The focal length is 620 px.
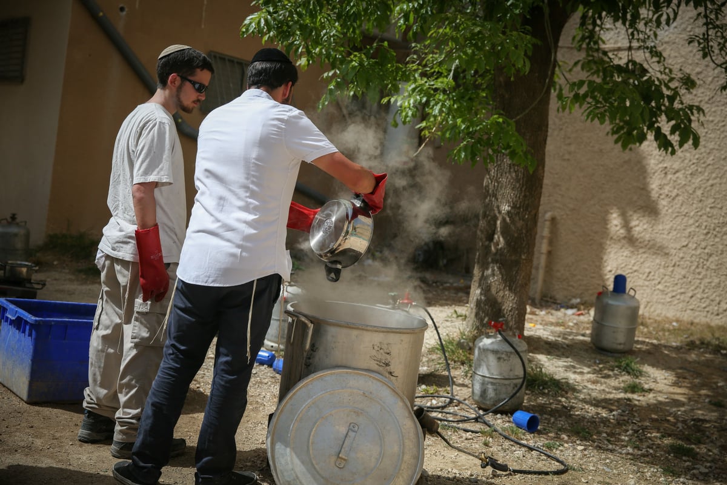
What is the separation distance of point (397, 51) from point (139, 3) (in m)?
4.20

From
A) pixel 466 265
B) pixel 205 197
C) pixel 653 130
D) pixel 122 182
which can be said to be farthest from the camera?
pixel 466 265

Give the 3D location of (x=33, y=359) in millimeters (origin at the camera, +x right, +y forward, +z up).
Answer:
(-1876, 3508, -665)

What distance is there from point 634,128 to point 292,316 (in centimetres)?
380

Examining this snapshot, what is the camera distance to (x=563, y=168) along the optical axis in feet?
29.0

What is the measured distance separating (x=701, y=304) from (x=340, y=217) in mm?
6688

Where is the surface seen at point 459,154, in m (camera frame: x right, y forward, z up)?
(0.71, 4.57, 0.65)

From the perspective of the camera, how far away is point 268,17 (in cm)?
470

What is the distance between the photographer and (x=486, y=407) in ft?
14.7

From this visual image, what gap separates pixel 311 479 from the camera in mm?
2604

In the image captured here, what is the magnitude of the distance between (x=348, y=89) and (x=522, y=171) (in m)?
1.76

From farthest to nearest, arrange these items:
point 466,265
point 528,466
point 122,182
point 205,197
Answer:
point 466,265 > point 528,466 > point 122,182 > point 205,197

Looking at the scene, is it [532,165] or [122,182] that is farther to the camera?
[532,165]

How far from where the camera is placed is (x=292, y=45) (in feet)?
15.5

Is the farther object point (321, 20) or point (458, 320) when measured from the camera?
point (458, 320)

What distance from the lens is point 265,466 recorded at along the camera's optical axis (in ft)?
10.3

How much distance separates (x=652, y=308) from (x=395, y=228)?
13.6 ft

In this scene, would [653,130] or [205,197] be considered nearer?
[205,197]

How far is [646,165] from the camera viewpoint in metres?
8.14

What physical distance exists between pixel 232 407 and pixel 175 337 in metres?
0.38

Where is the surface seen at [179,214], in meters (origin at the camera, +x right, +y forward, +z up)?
(-0.92, 3.09, 0.14)

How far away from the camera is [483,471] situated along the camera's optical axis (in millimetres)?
3469

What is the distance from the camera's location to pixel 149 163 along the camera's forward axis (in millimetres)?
2842
